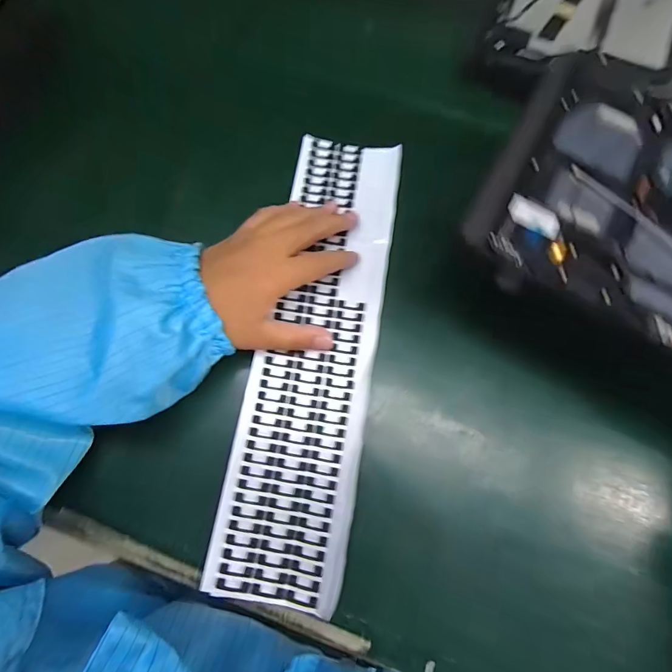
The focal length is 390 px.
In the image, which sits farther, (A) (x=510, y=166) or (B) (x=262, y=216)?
(B) (x=262, y=216)

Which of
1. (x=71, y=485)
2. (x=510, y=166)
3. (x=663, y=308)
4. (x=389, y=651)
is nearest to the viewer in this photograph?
(x=663, y=308)

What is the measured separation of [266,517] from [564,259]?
21.8 centimetres

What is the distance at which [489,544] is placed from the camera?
0.24 m

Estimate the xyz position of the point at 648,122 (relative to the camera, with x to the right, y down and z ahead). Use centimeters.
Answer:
(16.7, -11.4, 20.6)

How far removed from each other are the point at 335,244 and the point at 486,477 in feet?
0.62

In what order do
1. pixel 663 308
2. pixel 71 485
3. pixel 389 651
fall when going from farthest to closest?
pixel 71 485 > pixel 389 651 > pixel 663 308

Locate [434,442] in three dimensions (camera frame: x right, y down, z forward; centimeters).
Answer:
(6.4, 6.9, 25.1)

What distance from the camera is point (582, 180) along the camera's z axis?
0.20 metres

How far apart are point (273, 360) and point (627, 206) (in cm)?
21.7

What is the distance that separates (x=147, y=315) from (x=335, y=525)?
16.3 cm

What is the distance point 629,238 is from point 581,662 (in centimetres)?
23.6

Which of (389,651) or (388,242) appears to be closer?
(389,651)

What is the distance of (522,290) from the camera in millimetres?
185

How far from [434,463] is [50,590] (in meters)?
0.20

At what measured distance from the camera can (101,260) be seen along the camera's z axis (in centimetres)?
22.0

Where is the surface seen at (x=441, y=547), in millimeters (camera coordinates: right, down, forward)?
(64, 129, 236)

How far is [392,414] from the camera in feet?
0.83

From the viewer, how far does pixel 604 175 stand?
19.8 cm

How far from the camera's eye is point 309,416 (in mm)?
253

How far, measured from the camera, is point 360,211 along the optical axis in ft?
0.95

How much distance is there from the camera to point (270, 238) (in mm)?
251
